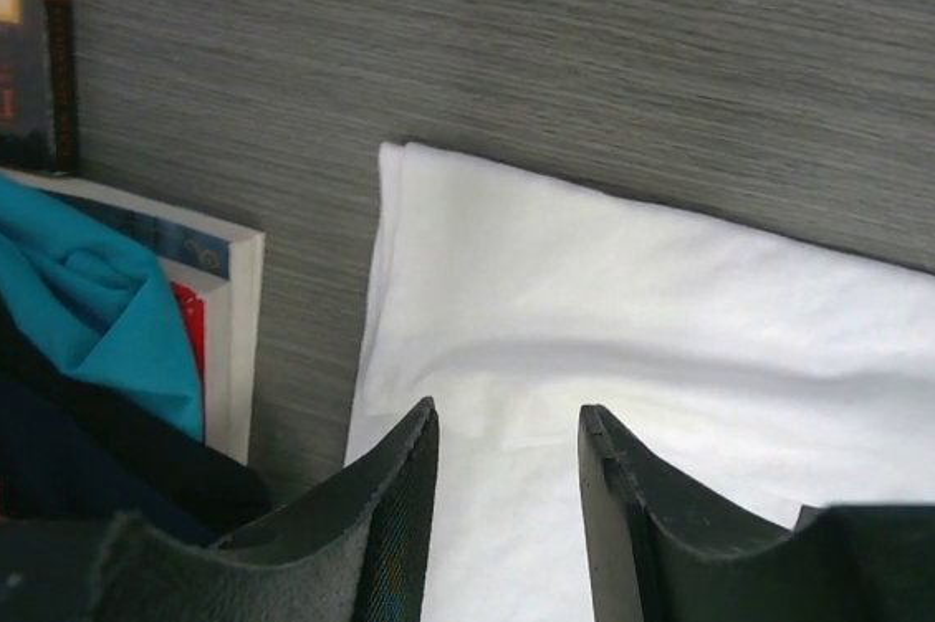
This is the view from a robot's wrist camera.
forward gap from fingertips along the tool axis to the white cloth at (x=793, y=371) ... 66 millimeters.
the white cloth at (x=793, y=371) offset left or right of the gripper ... Right: 106 millimeters.
side shift to align with the book at (x=35, y=22) ... Left: 190 millimeters.
gripper advance needed to reach the book at (x=35, y=22) ... 177 millimeters.
